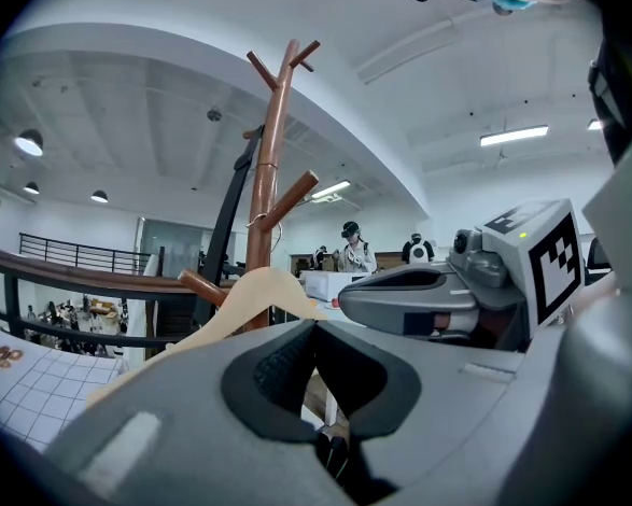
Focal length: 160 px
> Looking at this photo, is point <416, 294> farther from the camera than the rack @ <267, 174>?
No
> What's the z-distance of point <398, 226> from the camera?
309.8 centimeters
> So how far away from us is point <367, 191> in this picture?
356.0 centimeters
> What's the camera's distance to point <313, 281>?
144.9 centimeters
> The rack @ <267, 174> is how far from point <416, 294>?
21.6 centimeters
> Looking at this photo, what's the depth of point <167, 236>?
323.4 centimeters
